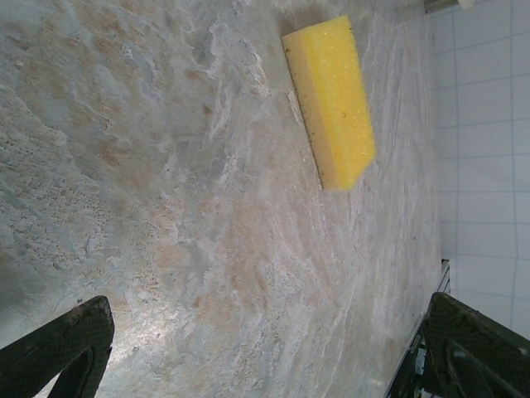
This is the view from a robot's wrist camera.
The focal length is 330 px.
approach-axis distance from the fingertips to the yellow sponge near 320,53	15.8 cm
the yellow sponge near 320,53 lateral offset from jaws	3.4 cm to the right
